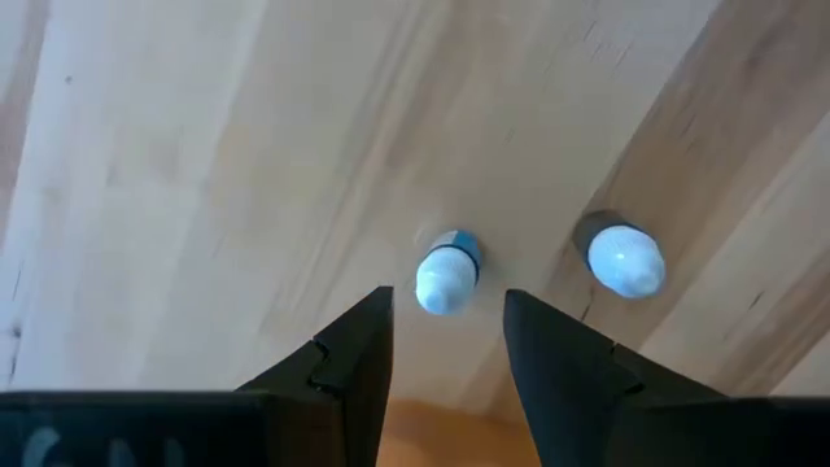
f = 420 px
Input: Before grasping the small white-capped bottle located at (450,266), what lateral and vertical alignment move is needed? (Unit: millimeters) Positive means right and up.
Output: (+0, +4)
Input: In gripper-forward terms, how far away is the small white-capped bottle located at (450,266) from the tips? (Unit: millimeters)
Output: 18
